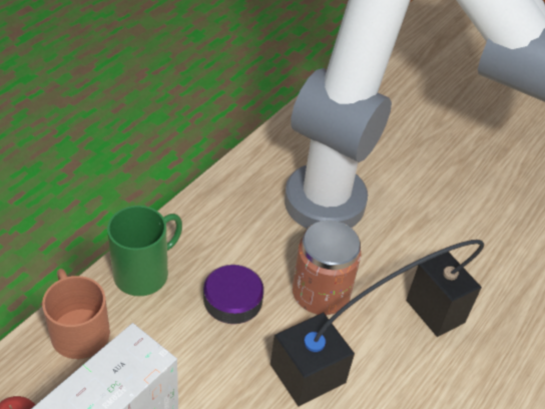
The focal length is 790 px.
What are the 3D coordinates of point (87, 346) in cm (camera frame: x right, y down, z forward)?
(-24.3, 18.7, 102.0)

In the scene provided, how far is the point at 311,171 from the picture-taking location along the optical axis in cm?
118.2

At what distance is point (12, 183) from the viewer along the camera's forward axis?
227.2cm

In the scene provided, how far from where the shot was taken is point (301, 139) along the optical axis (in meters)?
1.364

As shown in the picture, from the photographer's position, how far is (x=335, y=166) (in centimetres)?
115.0

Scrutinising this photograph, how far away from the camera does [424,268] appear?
107.6 cm

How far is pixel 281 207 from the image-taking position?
125.3 centimetres

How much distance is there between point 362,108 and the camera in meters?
1.072

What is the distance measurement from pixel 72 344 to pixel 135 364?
0.864 ft

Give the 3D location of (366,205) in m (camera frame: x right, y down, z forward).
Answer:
(0.146, 0.001, 1.237)

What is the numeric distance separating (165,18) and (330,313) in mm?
2021

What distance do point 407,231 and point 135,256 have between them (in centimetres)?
43.9

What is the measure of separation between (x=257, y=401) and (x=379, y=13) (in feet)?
1.710

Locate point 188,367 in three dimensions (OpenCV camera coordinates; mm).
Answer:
(-112, 218, 1042)

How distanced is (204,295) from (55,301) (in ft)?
0.666

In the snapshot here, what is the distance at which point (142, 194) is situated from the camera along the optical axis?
2282 millimetres

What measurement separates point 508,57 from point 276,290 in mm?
444

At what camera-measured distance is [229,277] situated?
1106 mm
